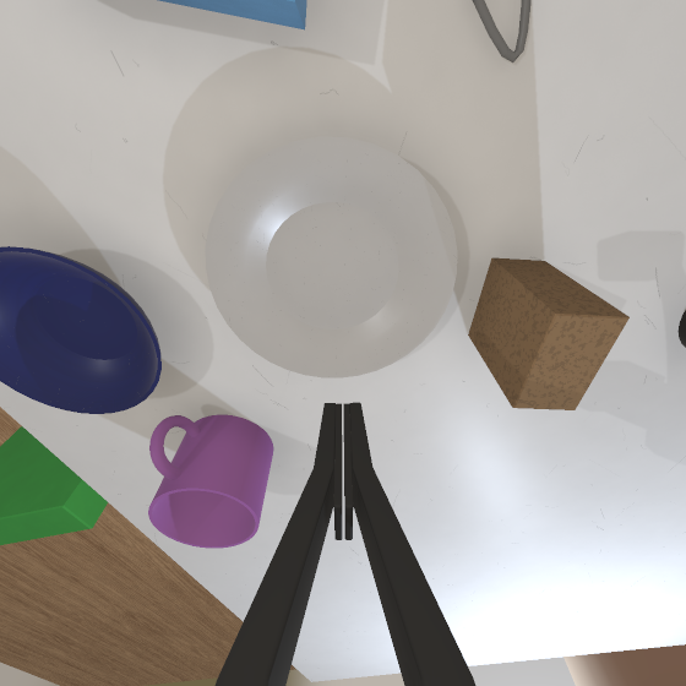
Relative to the camera, is the bowl at pixel <72, 335> farther off than the spot at <570, 172>? Yes.
Distance from camera to the box at pixel <542, 333>: does it exceed 100 millimetres? Yes.
how far away is the mug at pixel <211, 467> from the camera in this shot
Answer in millimeters. Leave out the unit. 280
Is it the spot at <548, 303> or the spot at <227, 230> that's farther from the camera? spot at <227, 230>
Please tell me the depth of the spot at <494, 655> as seen from the camera. Answer in millimeters. Leave out the unit. 718
